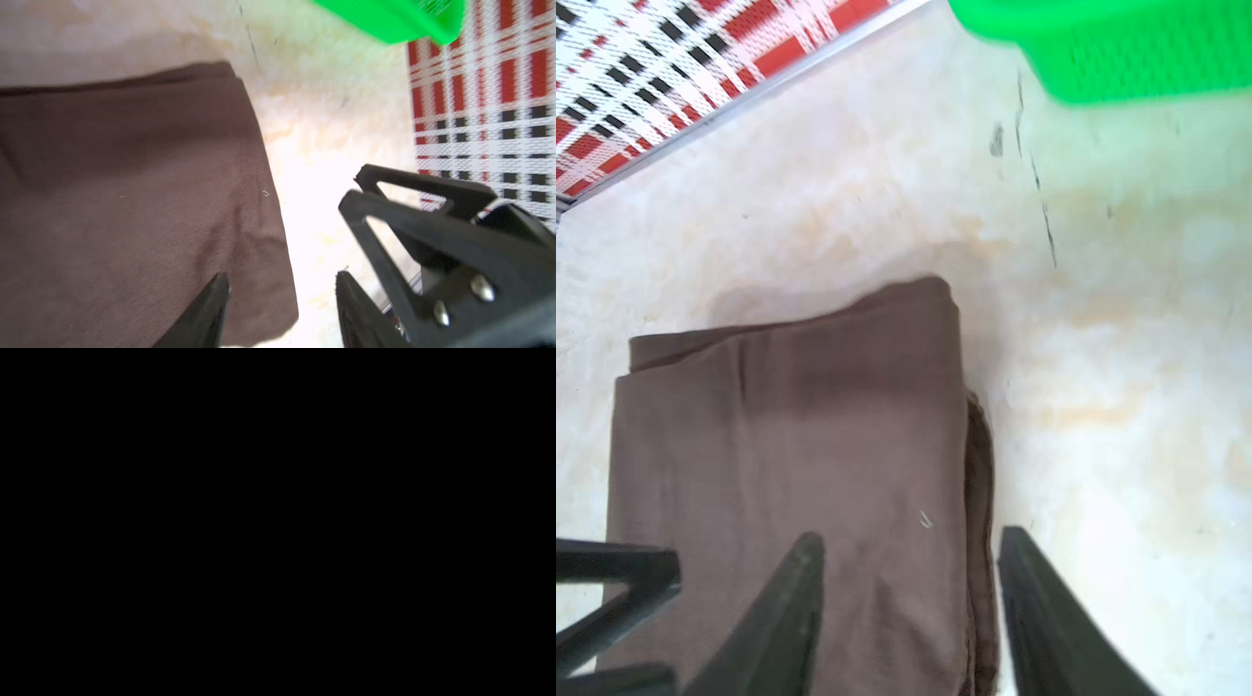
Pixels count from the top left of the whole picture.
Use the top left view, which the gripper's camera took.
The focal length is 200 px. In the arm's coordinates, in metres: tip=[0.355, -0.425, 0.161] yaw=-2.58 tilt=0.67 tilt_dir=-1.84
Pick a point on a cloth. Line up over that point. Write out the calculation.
Cloth: at (135, 196)
Spot straight below the gripper: (226, 226)
Offset right in the image ≈ -0.068 m
Offset up in the image ≈ 0.031 m
Image right, in the arm's axes = (cos(yaw), sin(yaw)) = (cos(-2.58), sin(-2.58)) = (-0.846, -0.533)
Image up, in the arm's axes = (-sin(yaw), cos(yaw)) = (0.533, -0.846)
Move = offset right × image right + offset up × image up = -0.068 × (-0.846, -0.533) + 0.031 × (0.533, -0.846) = (0.074, 0.010) m
Target = tip + move = (0.355, -0.425) + (0.074, 0.010) = (0.429, -0.415) m
Distance to move = √(0.074² + 0.010²) = 0.075 m
Lined up to begin with (within 0.02 m)? 0.075 ≥ 0.02, so no
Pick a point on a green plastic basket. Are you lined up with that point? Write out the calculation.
Green plastic basket: at (391, 18)
Spot straight below the gripper: (226, 226)
Offset right in the image ≈ 0.237 m
Offset up in the image ≈ 0.251 m
Image right, in the arm's axes = (cos(yaw), sin(yaw)) = (cos(-2.58), sin(-2.58)) = (-0.846, -0.533)
Image up, in the arm's axes = (-sin(yaw), cos(yaw)) = (0.533, -0.846)
Move = offset right × image right + offset up × image up = 0.237 × (-0.846, -0.533) + 0.251 × (0.533, -0.846) = (-0.067, -0.339) m
Target = tip + move = (0.355, -0.425) + (-0.067, -0.339) = (0.288, -0.764) m
Distance to move = √((-0.067)² + (-0.339)²) = 0.346 m
Lined up (within 0.02 m)? 0.346 ≥ 0.02, so no
